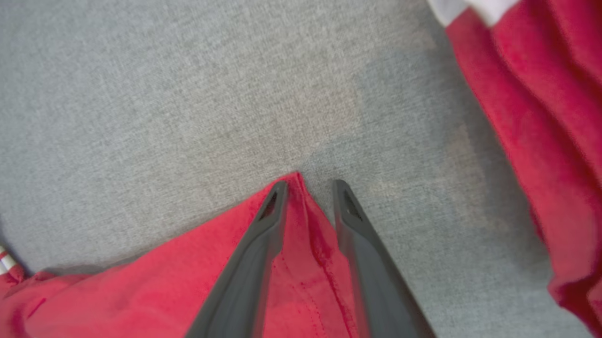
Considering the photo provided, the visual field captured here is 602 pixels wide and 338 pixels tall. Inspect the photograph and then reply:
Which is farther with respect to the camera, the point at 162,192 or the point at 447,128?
the point at 162,192

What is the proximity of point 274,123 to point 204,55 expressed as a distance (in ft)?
0.14

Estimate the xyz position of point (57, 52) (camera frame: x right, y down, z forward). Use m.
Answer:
(-0.128, -0.061, 0.115)

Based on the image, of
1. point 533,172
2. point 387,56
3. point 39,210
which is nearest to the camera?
point 533,172

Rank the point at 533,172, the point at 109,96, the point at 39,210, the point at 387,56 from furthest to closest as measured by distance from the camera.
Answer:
the point at 39,210 → the point at 109,96 → the point at 387,56 → the point at 533,172

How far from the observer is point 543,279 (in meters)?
0.10

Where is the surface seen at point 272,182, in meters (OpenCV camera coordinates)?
(-0.013, 0.007, 0.110)

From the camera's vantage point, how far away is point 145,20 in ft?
0.34

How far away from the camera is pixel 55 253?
0.486ft

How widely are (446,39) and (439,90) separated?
1.9 cm

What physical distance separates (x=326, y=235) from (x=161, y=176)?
3.49 inches

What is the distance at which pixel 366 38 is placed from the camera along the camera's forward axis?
3.54 inches

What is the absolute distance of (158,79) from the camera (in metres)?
0.11

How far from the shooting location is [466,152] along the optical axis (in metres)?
0.09

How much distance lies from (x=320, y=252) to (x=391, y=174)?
48 mm

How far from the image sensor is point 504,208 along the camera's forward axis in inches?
3.81

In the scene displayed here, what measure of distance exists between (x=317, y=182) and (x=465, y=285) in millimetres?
87

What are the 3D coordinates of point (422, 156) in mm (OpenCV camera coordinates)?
(52, -4, 97)

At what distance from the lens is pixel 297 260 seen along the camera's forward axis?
0.11 m

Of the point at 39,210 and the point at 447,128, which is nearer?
the point at 447,128

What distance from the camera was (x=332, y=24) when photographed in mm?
91
